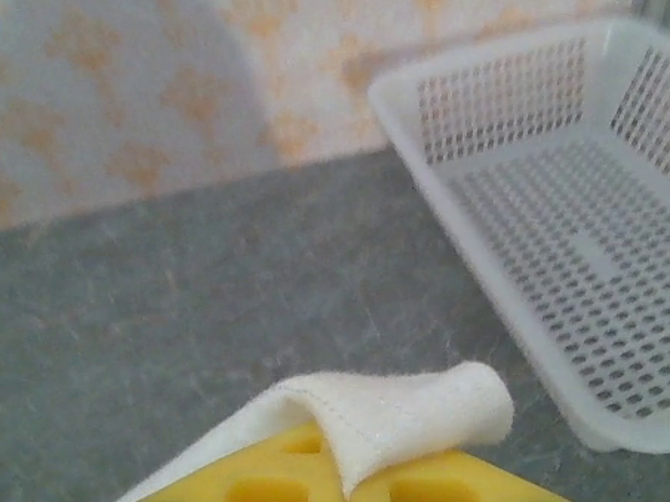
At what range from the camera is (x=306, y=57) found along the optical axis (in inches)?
19.58

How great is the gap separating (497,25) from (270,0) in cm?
20.3

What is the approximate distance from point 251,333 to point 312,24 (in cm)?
25.8

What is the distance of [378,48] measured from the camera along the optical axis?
19.80 inches

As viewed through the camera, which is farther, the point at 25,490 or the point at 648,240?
the point at 648,240

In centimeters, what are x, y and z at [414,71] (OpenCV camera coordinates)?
(6.6, -15.0, 47.6)

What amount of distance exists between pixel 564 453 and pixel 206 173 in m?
0.393

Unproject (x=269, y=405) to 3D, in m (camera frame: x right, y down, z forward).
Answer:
(-0.010, 0.023, 0.088)

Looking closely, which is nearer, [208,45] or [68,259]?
[208,45]

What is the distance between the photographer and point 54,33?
0.447 metres

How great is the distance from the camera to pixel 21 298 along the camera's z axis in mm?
499

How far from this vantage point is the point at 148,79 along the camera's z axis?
1.599ft

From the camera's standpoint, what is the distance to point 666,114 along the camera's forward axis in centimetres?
47.8

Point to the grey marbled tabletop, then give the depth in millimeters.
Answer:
[97,307], 483 millimeters

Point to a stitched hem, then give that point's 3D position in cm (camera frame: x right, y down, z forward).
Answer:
(395,407), at (0.8, 2.0, 7.6)

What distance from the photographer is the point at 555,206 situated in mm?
490

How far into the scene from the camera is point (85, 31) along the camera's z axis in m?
0.450

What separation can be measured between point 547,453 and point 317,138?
0.343m

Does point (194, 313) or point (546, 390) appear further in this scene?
point (194, 313)
